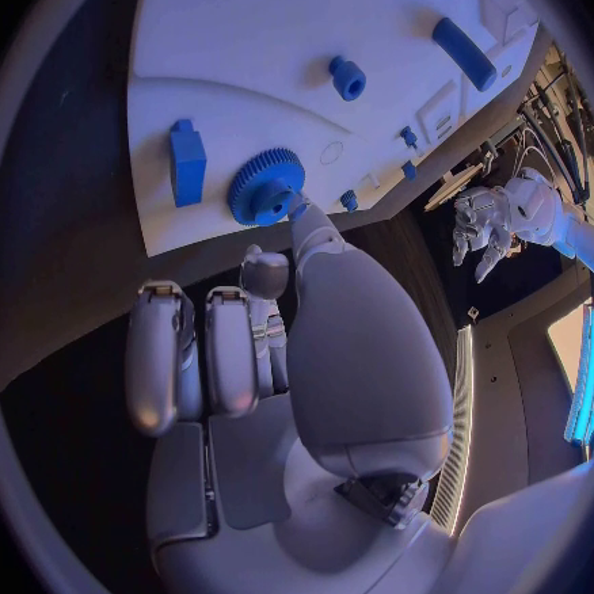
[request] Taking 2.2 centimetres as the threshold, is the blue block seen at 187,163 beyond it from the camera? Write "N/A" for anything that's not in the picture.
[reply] yes
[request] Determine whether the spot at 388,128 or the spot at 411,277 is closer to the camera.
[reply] the spot at 388,128
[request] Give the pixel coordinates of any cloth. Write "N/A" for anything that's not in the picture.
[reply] N/A
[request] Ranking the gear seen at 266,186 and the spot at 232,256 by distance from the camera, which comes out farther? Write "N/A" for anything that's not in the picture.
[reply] the spot at 232,256
